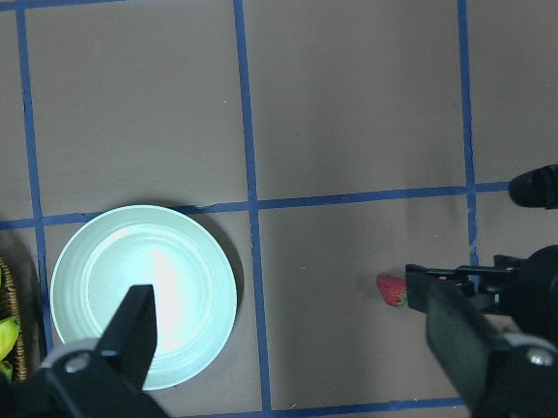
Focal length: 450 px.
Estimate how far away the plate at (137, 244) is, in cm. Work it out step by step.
Real size ~ 19.6 cm
Opposite edges: (66, 245), (226, 338)
Size in the image = sqrt((226 - 66)**2 + (338 - 245)**2) = 185 px
Distance = focal length * real size / size in the image = 450 * 19.6 / 185 = 47.7 cm
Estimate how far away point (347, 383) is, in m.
0.504
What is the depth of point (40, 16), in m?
0.494
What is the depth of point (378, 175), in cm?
49.6
